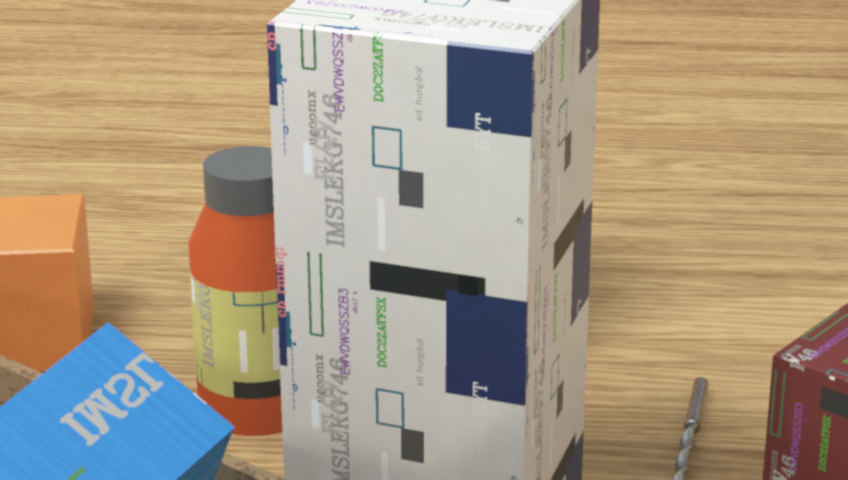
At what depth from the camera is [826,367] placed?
1.856 feet

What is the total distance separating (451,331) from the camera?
20.69 inches

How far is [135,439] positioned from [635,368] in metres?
0.320

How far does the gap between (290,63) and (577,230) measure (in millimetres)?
105

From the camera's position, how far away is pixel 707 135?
3.037ft

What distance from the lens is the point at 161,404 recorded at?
441 millimetres

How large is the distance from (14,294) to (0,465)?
0.290 metres

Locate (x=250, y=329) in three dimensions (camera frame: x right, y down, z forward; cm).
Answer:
(-5.9, 3.0, 65.7)

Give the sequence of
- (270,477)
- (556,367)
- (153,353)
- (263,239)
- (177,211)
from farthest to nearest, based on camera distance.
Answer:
1. (177,211)
2. (153,353)
3. (263,239)
4. (556,367)
5. (270,477)

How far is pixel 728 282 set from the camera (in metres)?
0.783

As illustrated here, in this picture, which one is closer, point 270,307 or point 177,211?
point 270,307

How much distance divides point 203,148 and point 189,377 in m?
0.221

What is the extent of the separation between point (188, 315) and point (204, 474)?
314mm

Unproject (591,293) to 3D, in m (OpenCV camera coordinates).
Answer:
(0.067, 0.021, 0.774)

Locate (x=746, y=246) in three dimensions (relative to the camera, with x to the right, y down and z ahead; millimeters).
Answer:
(136, 3, 814)

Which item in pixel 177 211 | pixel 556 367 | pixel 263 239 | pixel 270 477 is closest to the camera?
pixel 270 477

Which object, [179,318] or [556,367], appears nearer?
[556,367]

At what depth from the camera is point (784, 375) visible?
1.882 feet

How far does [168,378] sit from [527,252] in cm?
11.0

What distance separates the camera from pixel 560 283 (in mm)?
549

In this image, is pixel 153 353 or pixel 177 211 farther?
pixel 177 211

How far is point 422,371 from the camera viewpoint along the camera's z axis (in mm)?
534

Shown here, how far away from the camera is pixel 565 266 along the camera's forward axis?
0.552m
